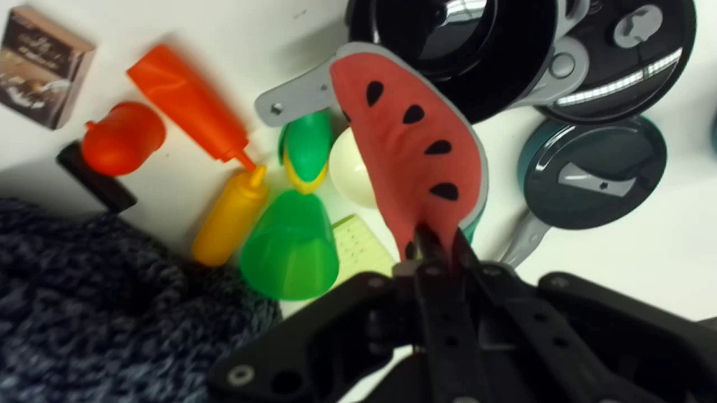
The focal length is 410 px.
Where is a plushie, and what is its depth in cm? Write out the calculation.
Location: (420, 135)
Endpoints: (364, 162), (469, 123)
Span in the image = √((469 - 364)² + (162 - 123)²) = 112 px
Real span ≈ 5.1 cm
Distance from the camera = focal length × real span / span in the image = 410 × 5.1 / 112 = 18.7 cm
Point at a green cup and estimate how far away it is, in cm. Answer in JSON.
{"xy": [292, 246], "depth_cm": 38.1}
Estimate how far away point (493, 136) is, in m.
0.351
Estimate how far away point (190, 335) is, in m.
0.280
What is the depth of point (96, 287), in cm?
29.0
